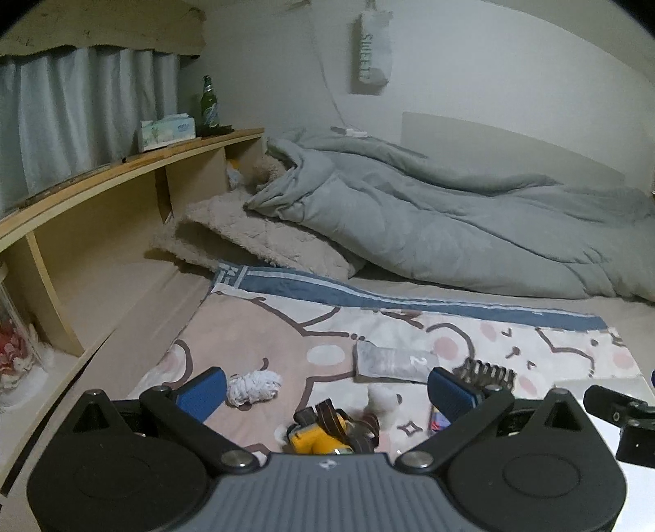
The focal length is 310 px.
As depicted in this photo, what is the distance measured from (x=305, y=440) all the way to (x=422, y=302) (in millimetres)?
422

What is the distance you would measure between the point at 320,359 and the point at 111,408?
44.2cm

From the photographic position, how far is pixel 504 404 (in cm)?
8.0

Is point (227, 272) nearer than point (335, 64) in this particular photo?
Yes

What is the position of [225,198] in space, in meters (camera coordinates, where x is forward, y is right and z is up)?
(0.676, -0.242, 0.241)

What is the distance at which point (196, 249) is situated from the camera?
0.68 metres

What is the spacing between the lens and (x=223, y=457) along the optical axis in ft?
0.20

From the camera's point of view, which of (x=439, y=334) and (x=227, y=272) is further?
(x=227, y=272)

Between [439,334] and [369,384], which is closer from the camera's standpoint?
[369,384]

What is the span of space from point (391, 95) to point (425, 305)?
84.8 cm

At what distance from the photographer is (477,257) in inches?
26.97

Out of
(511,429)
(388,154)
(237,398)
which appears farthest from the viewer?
(388,154)

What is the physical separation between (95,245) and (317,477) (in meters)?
0.89

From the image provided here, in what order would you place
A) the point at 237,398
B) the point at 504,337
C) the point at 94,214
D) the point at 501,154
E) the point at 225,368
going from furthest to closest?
the point at 501,154 > the point at 94,214 > the point at 504,337 > the point at 225,368 > the point at 237,398

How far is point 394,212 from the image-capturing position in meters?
0.72

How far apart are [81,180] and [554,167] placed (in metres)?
1.51

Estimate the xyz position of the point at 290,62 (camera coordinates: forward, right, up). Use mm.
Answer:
(925, -141, 922)

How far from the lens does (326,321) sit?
0.58 meters

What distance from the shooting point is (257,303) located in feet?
1.95

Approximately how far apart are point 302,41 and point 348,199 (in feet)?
2.63

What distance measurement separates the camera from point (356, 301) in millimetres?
637

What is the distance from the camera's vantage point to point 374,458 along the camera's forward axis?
6.1 centimetres

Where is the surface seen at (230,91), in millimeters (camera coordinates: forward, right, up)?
(1007, -401, 861)
